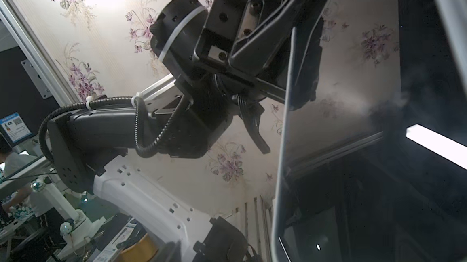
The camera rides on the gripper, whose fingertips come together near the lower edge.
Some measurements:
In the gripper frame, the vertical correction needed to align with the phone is 6.0 centimeters up.
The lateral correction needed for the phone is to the right.
